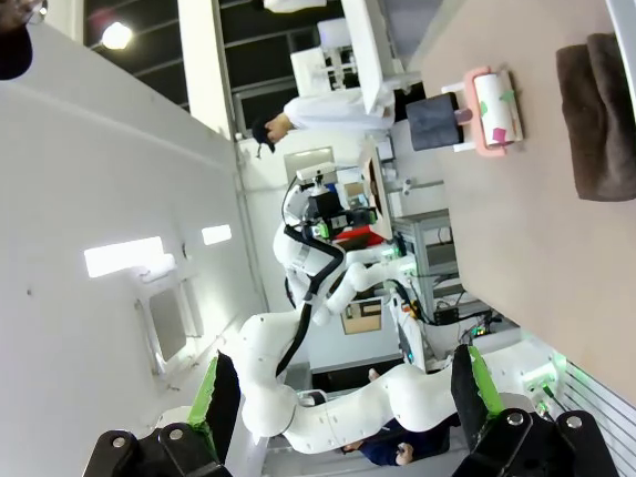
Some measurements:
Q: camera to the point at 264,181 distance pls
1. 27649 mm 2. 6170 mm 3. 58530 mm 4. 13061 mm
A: 2. 6170 mm
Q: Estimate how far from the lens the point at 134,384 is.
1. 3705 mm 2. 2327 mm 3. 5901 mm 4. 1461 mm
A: 2. 2327 mm
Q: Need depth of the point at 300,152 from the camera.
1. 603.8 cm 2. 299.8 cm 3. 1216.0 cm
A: 1. 603.8 cm
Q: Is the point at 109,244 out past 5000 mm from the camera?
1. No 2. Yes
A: 1. No
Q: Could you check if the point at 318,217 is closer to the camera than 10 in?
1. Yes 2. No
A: 2. No
